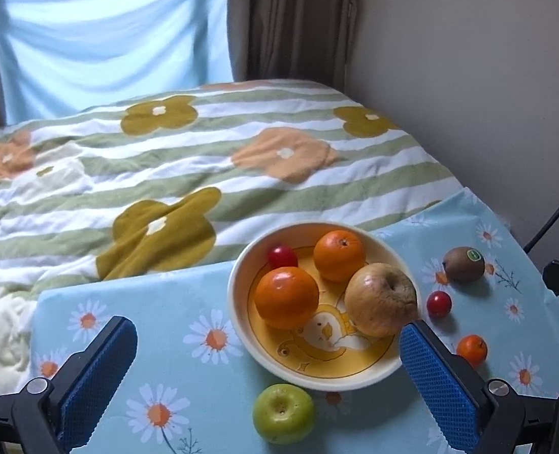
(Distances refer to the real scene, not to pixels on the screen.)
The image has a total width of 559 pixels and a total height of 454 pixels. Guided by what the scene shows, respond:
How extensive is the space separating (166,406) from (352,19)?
4.991 feet

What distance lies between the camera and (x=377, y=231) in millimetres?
438

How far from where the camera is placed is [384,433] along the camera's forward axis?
0.23 meters

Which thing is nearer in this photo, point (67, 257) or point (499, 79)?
point (67, 257)

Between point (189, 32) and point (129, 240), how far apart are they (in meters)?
1.12

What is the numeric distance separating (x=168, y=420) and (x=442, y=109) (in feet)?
3.82

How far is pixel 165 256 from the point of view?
22.42 inches

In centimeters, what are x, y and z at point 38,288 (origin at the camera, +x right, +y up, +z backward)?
(-49.3, -12.5, -49.2)

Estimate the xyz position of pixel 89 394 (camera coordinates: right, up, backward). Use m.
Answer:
(-0.054, -0.048, -0.068)

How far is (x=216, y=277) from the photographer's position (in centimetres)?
34.7

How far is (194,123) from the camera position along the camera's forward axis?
3.030 ft

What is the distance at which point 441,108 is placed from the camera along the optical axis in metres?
0.96

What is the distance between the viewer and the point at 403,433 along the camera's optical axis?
0.23 m

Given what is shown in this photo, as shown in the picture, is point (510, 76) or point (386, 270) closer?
point (386, 270)

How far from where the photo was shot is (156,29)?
1123 millimetres

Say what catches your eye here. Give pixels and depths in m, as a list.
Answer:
- cream bowl (244, 326): 0.280 m
- brownish apple (381, 299): 0.264 m
- kiwi (465, 264): 0.348 m
- red cherry tomato (283, 256): 0.338 m

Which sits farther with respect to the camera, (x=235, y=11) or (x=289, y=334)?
(x=235, y=11)

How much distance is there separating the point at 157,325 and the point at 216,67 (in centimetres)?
142.2
